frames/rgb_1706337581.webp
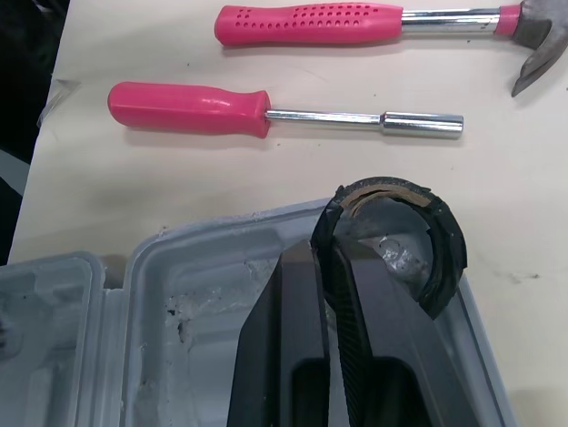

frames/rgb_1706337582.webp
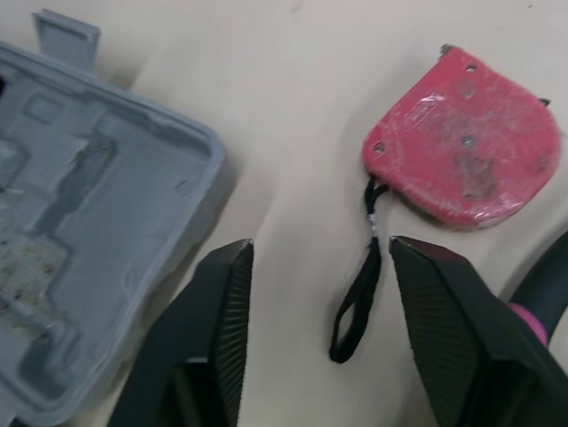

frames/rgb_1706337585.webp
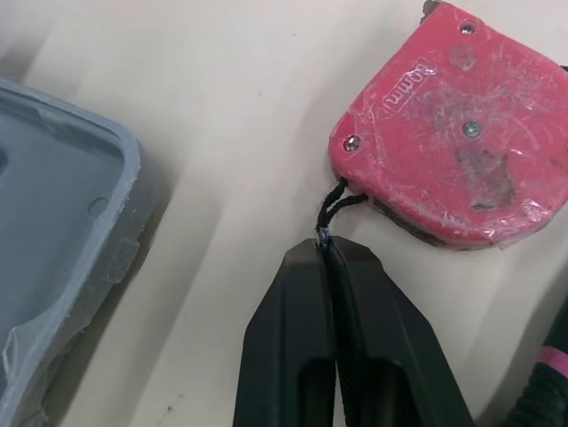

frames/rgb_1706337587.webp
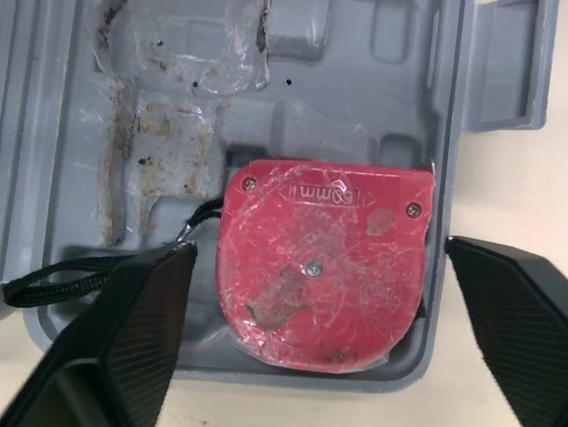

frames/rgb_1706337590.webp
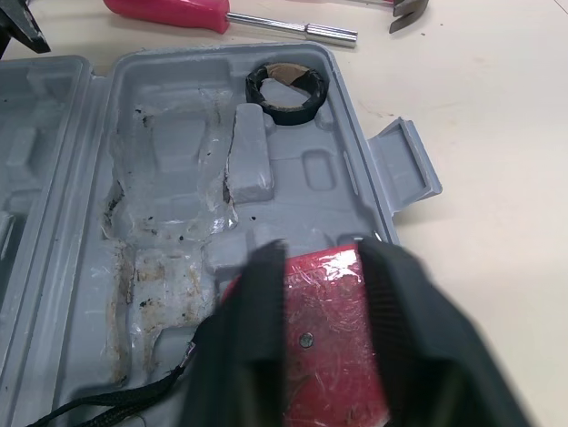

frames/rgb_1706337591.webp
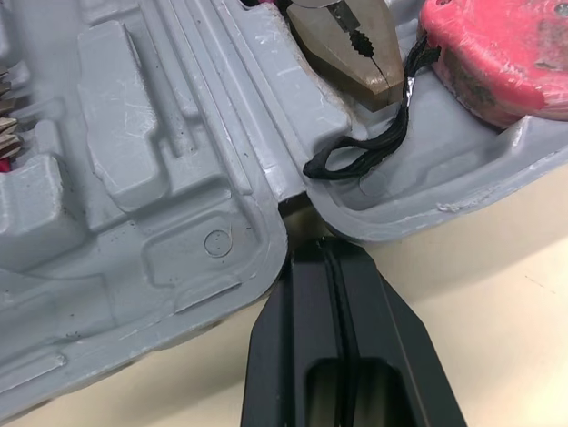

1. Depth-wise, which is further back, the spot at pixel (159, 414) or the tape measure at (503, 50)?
the spot at pixel (159, 414)
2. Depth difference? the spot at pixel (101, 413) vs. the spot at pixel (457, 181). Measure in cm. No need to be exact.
3 cm
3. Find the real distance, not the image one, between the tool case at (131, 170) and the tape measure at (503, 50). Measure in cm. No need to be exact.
10 cm
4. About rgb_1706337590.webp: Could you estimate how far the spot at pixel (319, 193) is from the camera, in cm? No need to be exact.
18 cm
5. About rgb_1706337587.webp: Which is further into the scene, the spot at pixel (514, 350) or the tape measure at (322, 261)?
the tape measure at (322, 261)
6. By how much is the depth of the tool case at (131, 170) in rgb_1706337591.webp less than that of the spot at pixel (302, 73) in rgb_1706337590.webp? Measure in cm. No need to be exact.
11 cm
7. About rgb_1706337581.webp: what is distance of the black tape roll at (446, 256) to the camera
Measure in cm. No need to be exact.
10 cm
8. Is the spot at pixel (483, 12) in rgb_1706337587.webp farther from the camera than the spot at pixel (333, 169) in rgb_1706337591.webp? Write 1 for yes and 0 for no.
1
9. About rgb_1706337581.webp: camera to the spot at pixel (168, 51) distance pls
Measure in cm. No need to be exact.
23 cm
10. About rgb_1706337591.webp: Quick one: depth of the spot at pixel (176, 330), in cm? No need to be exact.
8 cm
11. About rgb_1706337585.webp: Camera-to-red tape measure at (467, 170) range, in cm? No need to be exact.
9 cm
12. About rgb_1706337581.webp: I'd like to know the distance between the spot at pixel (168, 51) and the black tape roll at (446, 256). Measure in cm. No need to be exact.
22 cm
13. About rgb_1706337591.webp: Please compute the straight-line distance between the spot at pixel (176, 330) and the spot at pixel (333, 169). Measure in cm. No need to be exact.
5 cm
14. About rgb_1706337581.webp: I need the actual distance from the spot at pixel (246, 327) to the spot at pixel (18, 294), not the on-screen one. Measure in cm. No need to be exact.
16 cm
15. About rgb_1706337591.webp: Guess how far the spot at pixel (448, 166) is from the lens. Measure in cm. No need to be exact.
10 cm
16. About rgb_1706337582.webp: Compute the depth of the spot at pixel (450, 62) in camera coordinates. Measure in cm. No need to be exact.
14 cm
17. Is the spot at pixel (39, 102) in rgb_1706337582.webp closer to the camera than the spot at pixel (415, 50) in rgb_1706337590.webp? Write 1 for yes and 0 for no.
1
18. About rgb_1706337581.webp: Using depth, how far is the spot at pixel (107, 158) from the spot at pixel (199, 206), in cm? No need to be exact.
7 cm
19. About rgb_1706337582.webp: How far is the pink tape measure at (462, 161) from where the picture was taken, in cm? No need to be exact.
13 cm
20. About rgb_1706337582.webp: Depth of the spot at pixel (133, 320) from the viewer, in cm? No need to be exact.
13 cm
